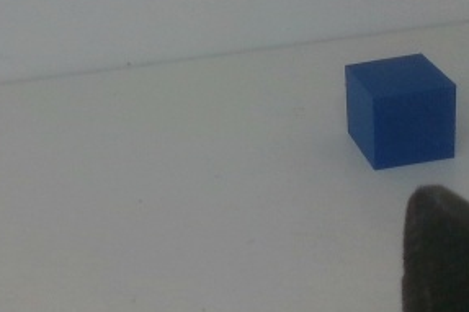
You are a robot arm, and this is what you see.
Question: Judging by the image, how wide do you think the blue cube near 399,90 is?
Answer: I'd put it at 6.3 centimetres.

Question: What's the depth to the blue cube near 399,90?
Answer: Approximately 42.4 centimetres.

